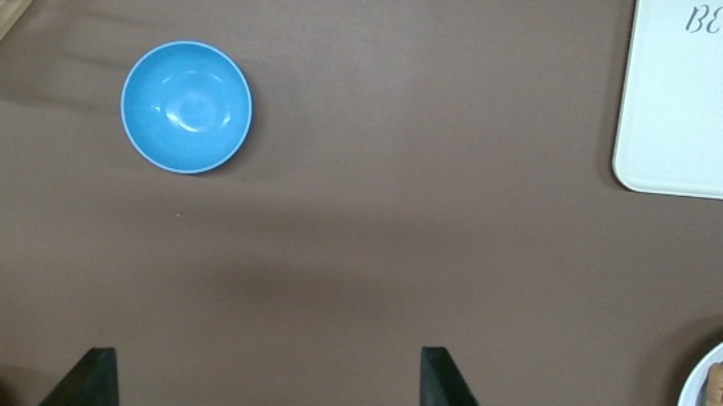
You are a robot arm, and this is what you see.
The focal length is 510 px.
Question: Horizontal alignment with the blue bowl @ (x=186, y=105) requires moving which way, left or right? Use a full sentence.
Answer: To grasp the blue bowl @ (x=186, y=105), the jaws have to slide left.

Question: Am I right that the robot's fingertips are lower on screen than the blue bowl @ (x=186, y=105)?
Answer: Yes.

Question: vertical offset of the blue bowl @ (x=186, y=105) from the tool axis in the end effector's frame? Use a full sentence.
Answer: The gripper's vertical error to the blue bowl @ (x=186, y=105), expressed in its own frame, is 92 millimetres up.

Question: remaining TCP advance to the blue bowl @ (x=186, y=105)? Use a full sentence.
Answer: For the fingertips to be even with the blue bowl @ (x=186, y=105), the arm must advance 405 millimetres.

